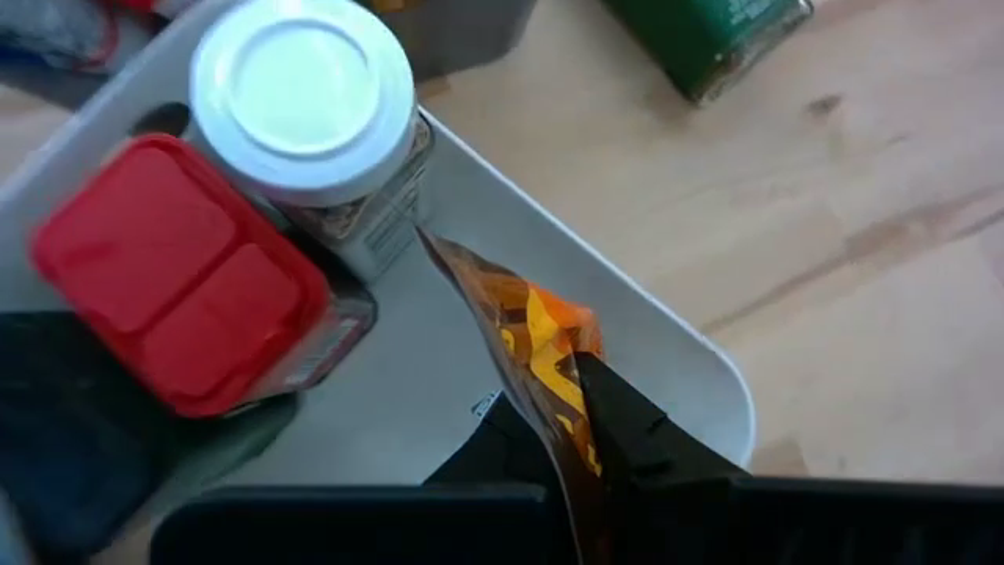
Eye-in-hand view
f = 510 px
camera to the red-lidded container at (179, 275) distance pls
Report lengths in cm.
12.1

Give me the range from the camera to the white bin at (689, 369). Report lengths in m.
0.149

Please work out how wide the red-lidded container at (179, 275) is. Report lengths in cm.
6.4

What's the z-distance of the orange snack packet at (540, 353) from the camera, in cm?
8.6

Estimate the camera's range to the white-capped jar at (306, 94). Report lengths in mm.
103

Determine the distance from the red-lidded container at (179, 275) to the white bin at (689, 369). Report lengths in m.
0.138

